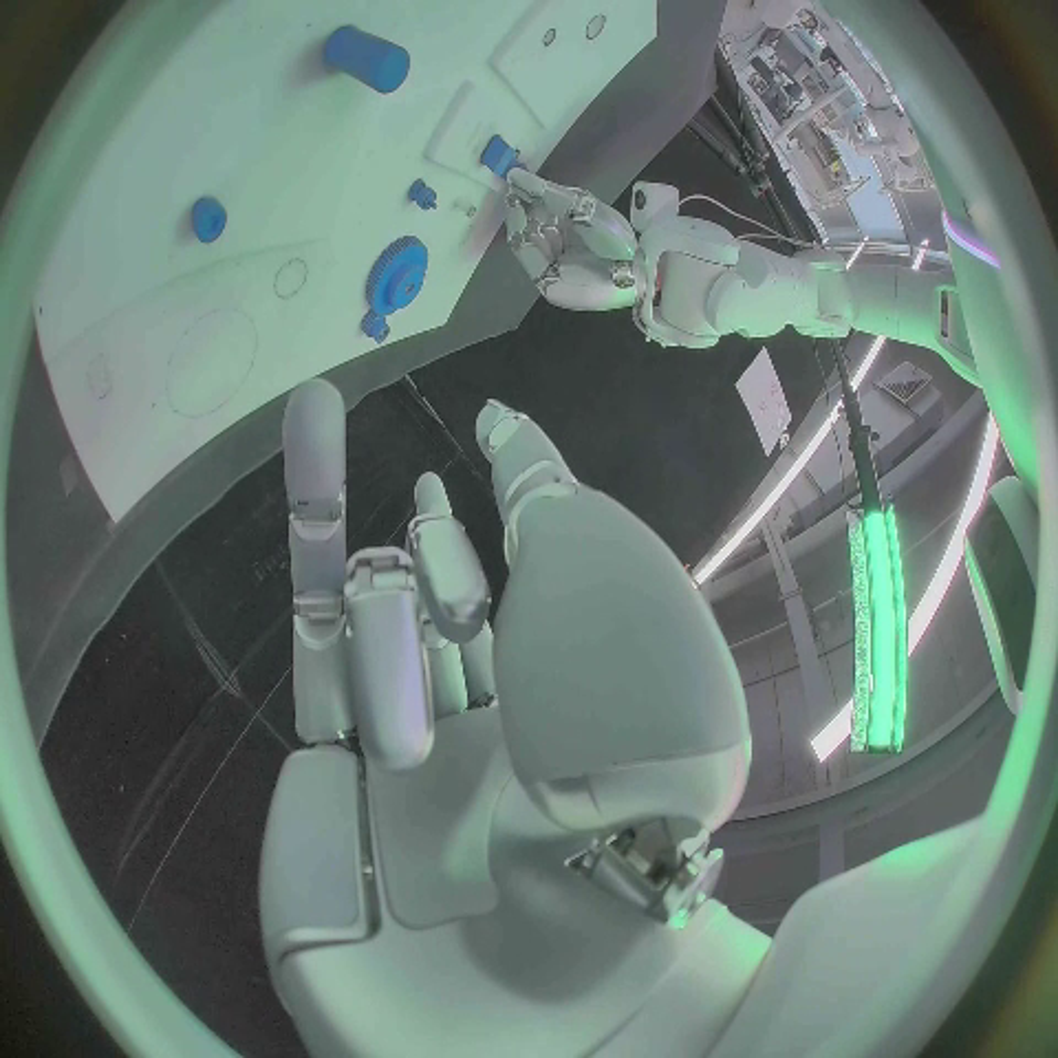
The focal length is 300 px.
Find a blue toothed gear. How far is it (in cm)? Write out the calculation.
Position in the image: (397, 274)
Opposite edges: (378, 314), (415, 239)
Span in pixels = √((415 − 378)² + (314 − 239)²) = 84 px
Actual span ≈ 5.8 cm
Distance from the camera = focal length × actual span ÷ span in pixels = 300 × 5.8 ÷ 84 = 20.7 cm
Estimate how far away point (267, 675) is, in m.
0.486
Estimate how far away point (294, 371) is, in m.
0.186
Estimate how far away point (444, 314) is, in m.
0.352
